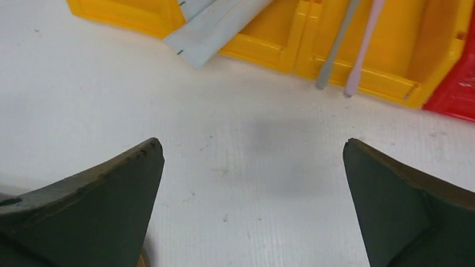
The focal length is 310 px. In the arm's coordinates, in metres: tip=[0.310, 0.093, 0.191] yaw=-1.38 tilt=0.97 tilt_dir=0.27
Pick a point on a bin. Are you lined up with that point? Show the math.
Bin: at (474, 94)
Where the gripper would land if lowered vertically: (275, 141)
Gap right in the picture ≈ 0.169 m
Gap up in the picture ≈ 0.040 m
Picture right, in the arm's axes = (cos(yaw), sin(yaw)) = (cos(-1.38), sin(-1.38)) = (0.190, -0.982)
Picture up, in the arm's axes = (-sin(yaw), cos(yaw)) = (0.982, 0.190)
Move = gap right × picture right + gap up × picture up = 0.169 × (0.190, -0.982) + 0.040 × (0.982, 0.190) = (0.071, -0.158) m
New position = tip + move = (0.310, 0.093) + (0.071, -0.158) = (0.381, -0.065) m
Length of the move = √(0.071² + (-0.158)²) = 0.173 m
Lined up (within 0.02 m)? 0.173 ≥ 0.02, so no
